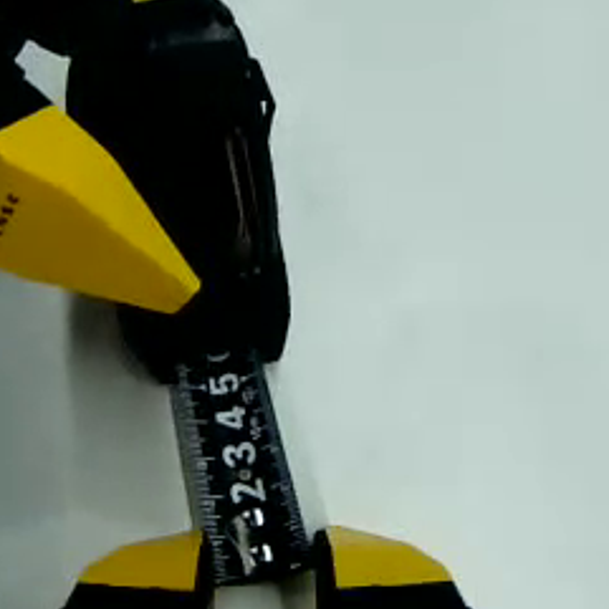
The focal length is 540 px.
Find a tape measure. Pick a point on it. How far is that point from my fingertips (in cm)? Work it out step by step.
Where the fingertips would meet: at (285, 525), depth: about 12.5 cm
Tape measure: at (236, 463), depth: about 12.6 cm
Ahead = object depth - fingertip depth = 12.6 - 12.5 = 0.1 cm
Right of the fingertips: about -1.2 cm
Down from the fingertips: about -1.7 cm
Distance = sqrt(ahead^2 + right^2 + down^2) = sqrt(0.1^2 + (-1.2)^2 + (-1.7)^2) = 2.1 cm
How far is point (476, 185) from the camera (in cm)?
19.1
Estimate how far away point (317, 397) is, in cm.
14.8
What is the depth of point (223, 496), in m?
0.12
